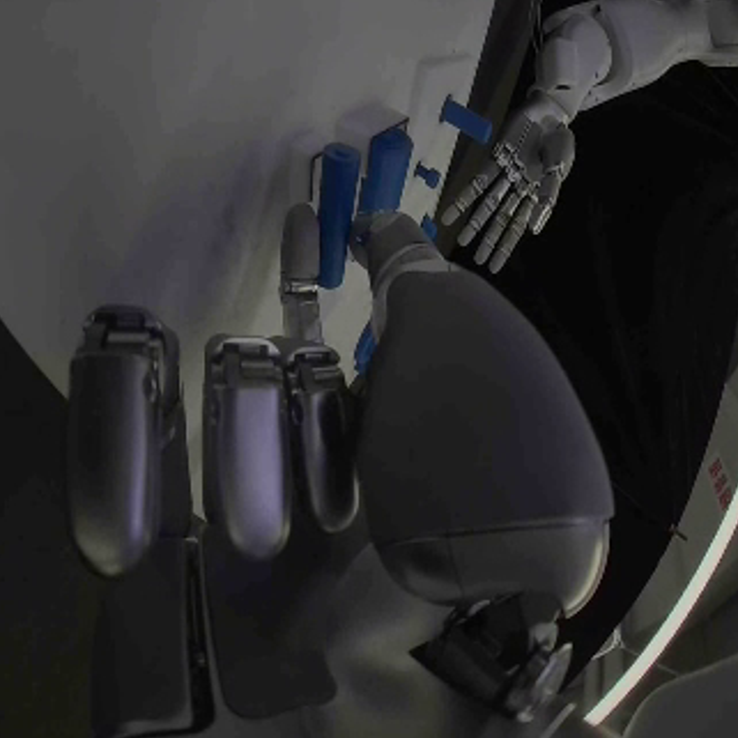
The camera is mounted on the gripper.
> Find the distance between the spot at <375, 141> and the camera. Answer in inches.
I'd estimate 5.4 in.
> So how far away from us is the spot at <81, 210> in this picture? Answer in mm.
The camera is 59 mm from the spot at <81, 210>.
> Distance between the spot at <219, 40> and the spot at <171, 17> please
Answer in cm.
The distance is about 1.8 cm.
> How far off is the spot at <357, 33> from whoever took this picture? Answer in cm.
Looks like 11.0 cm.
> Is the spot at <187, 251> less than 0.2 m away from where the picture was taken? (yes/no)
yes
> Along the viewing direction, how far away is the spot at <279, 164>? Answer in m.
0.119 m or so.
